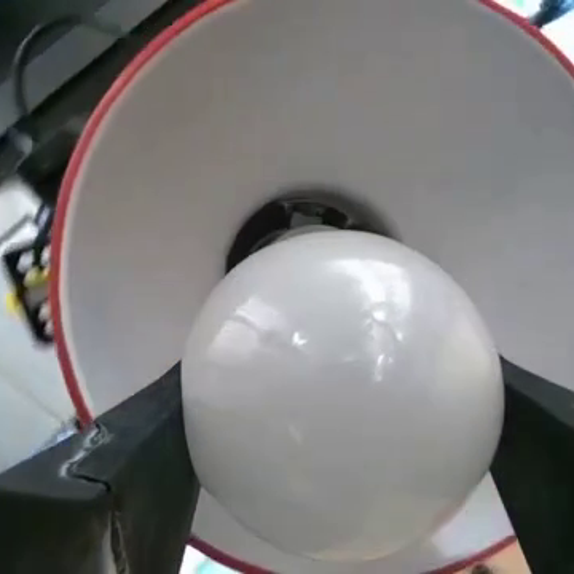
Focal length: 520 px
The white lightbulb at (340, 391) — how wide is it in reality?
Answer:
5.4 centimetres
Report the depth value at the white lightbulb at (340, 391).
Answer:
7.9 centimetres
